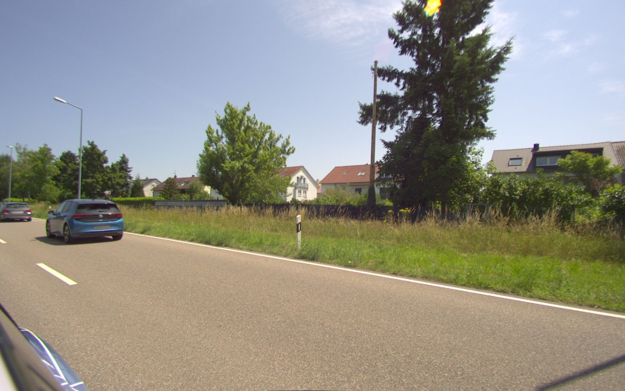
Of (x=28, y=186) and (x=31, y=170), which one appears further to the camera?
(x=31, y=170)

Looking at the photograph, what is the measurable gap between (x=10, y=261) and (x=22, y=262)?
42 cm

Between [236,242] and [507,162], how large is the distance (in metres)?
44.5

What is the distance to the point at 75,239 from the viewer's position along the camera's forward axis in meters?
10.4

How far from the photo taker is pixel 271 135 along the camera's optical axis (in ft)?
99.5

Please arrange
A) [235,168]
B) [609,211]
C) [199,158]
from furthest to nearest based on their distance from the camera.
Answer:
[199,158] > [235,168] > [609,211]

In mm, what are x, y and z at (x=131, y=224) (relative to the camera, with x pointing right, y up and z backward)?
(-6019, -995, -11136)

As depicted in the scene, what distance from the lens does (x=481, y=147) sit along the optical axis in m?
18.0

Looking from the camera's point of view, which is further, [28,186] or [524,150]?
[28,186]

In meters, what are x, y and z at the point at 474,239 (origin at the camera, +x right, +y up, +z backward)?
(4.90, -1.30, -9.54)

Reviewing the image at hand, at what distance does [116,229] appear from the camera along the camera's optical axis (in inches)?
425

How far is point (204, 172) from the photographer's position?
3029cm

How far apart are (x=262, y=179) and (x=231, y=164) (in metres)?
3.23

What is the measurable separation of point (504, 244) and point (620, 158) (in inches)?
1622

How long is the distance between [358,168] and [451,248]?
171 feet

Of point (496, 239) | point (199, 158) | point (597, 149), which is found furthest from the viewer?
point (597, 149)

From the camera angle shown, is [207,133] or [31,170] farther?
[31,170]

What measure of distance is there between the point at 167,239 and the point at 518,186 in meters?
16.0

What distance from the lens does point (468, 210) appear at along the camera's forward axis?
54.9 ft

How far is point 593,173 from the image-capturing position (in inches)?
1227

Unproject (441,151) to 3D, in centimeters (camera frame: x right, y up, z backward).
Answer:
(728, 225, -1761)

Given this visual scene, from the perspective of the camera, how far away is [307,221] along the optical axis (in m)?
14.7

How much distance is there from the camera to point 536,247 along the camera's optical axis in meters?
8.45
